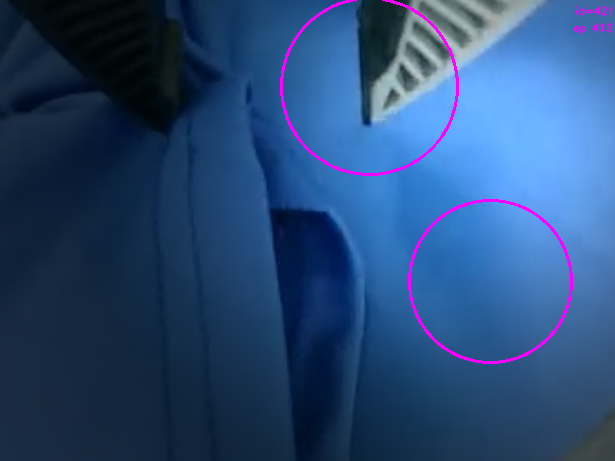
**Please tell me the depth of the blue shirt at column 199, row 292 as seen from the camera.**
5 in.

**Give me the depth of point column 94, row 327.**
5 in.

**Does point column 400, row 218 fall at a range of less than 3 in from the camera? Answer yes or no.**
No.

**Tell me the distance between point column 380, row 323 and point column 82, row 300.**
2 in.

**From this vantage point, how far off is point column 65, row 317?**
5 in.

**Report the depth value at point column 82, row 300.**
5 in.

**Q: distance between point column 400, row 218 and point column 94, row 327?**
2 in.

